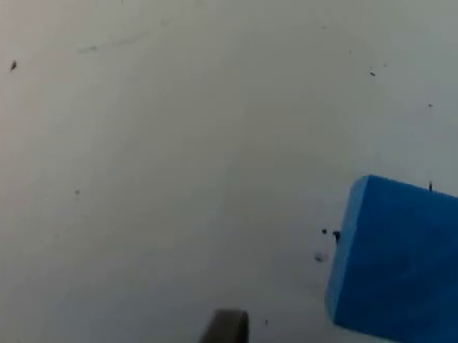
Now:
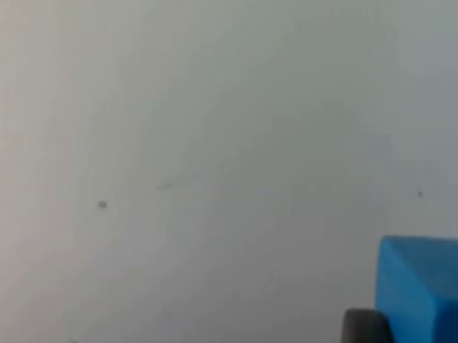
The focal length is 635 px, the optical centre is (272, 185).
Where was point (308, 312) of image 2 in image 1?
[254, 211]
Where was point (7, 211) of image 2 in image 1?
out of view
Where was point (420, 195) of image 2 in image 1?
[379, 96]
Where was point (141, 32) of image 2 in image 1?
out of view
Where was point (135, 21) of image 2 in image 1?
out of view
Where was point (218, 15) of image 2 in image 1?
out of view
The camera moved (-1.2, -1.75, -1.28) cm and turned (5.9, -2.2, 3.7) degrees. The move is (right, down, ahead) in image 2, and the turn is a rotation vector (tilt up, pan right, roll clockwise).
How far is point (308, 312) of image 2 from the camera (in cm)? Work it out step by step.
In image 1: (254, 211)
Lens distortion: small
Corrected for the turn = (254, 211) rotated by (-5.9, 2.2, -3.7) degrees = (282, 277)
Parallax in y = 277 - 312 = -35 px
Pixels from centre = 277 - 185 = 92 px
Depth = (focal length · move down - pixels from centre · move ahead) / parallax = (635 · (-1.75) - 92 · (-1.28)) / (-35) = (-1111.25 - (-117.76)) / (-35) = -993.49 / (-35) = 28.4 cm
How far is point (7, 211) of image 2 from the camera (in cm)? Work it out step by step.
In image 1: out of view, so can't triangulate
Depth by eye ≈ 30.6 cm
